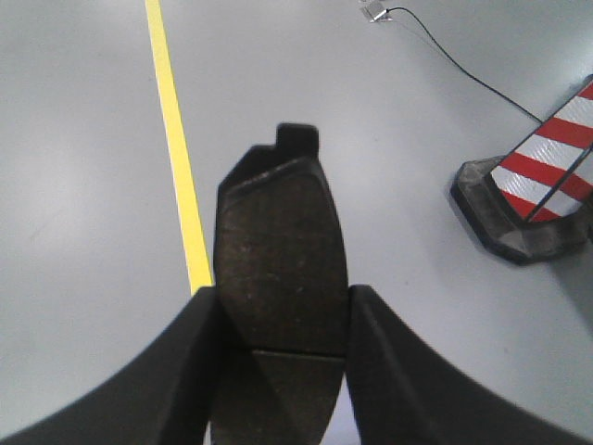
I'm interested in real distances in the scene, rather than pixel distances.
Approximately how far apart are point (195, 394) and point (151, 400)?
20mm

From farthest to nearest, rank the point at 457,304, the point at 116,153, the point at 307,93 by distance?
the point at 307,93
the point at 116,153
the point at 457,304

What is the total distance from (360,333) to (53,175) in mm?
1386

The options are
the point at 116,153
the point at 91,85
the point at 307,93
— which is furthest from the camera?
the point at 307,93

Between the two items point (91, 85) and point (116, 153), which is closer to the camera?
point (116, 153)

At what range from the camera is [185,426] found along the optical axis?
0.084 metres

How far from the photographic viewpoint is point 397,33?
2.052 meters

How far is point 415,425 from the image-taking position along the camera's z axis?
74 millimetres

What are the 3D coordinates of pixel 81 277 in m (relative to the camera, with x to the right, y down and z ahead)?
(-0.506, 0.187, 1.145)

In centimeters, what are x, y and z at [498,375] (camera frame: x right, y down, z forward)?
(53.9, 43.5, 115.2)

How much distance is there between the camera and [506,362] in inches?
46.30

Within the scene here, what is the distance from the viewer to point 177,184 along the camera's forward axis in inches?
53.70

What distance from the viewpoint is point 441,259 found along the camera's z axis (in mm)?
1344

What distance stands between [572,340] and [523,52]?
1423 millimetres

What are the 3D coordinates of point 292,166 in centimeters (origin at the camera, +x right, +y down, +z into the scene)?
(0.2, -1.0, 12.2)

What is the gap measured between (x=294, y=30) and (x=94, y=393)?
201.3 cm

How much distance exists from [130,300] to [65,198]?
37.2 centimetres

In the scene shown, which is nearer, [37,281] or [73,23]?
[37,281]

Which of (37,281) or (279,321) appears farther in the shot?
(37,281)

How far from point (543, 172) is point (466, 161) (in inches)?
11.63

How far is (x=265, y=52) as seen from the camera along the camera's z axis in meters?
1.819

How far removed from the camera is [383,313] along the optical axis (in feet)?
0.367

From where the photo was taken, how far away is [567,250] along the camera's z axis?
1384 millimetres
